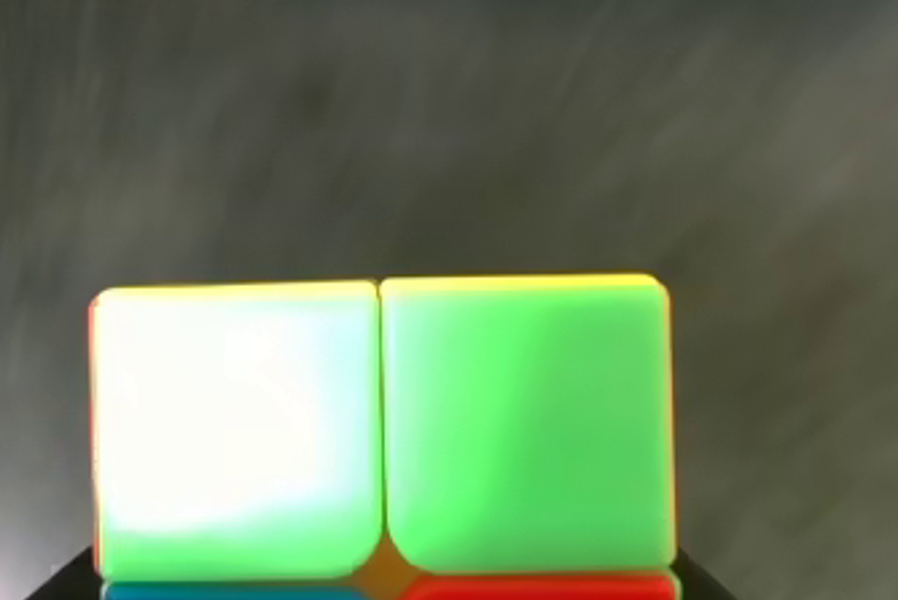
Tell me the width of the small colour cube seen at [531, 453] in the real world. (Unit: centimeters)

Around 2.5cm, I'd say.

